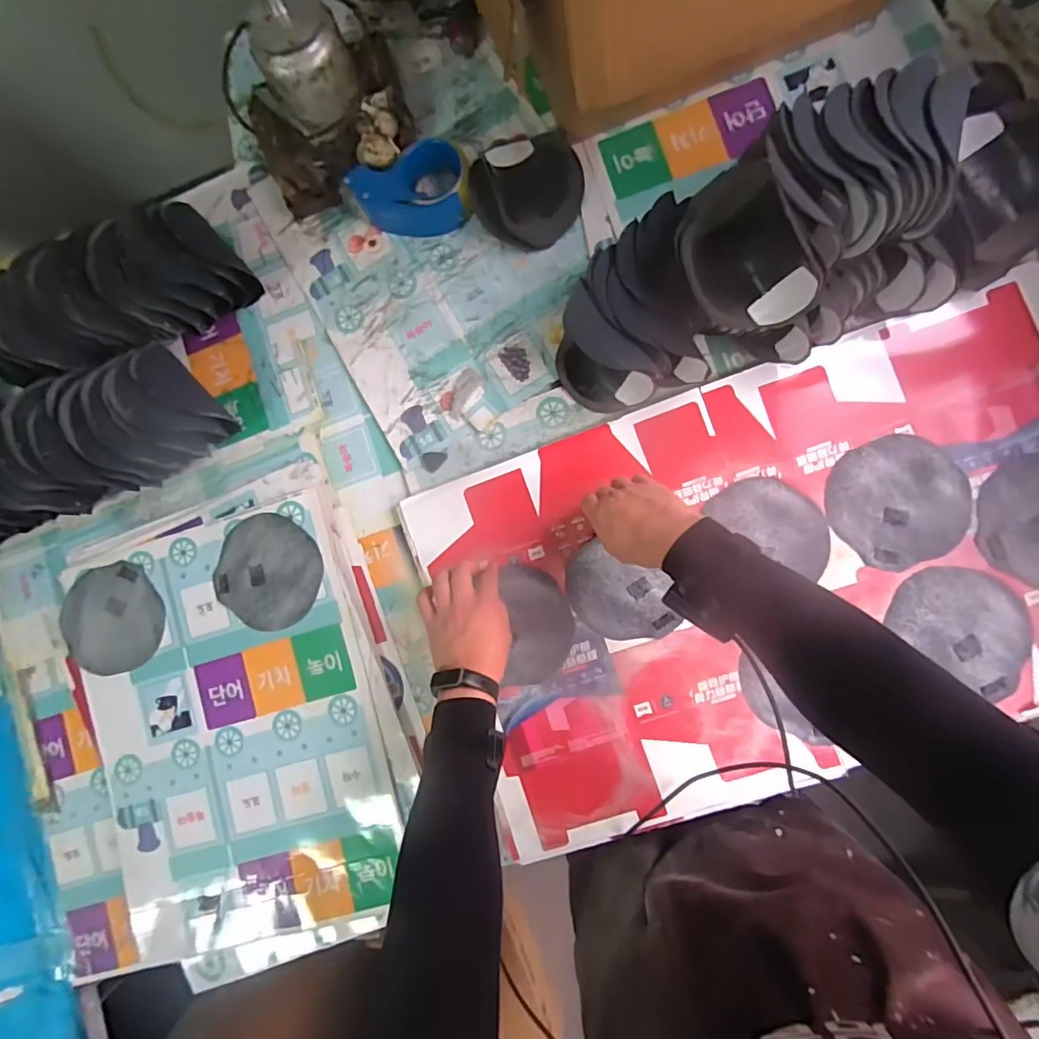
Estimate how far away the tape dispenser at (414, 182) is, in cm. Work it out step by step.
Endpoints: (343, 185), (465, 185)
Real span: about 15.9 cm
Span in pixels = 465 - 343 = 122 px
Focal length: about 520 px
Distance from the camera = focal length * real span / span in pixels = 520 * 15.9 / 122 = 67.8 cm
